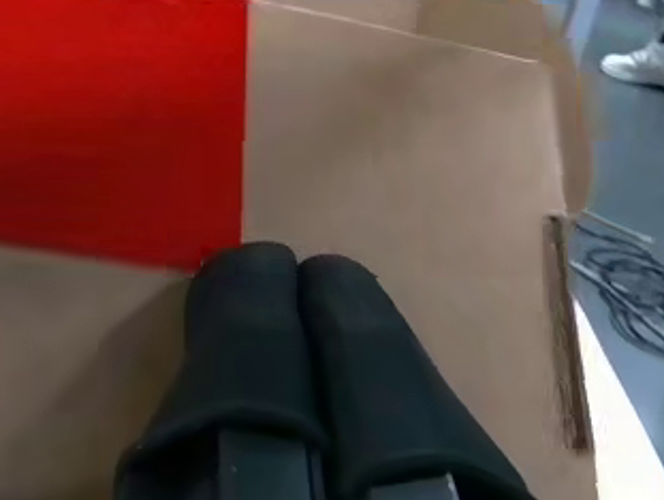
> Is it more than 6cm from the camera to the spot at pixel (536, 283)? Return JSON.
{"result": true}
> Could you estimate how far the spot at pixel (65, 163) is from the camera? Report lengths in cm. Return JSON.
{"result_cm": 10.0}
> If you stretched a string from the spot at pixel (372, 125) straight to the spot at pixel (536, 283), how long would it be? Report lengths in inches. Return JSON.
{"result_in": 1.2}
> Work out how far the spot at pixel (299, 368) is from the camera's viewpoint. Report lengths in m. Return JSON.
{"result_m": 0.071}
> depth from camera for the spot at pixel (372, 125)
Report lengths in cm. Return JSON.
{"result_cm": 12.0}
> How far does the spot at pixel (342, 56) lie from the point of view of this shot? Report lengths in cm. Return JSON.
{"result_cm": 12.3}
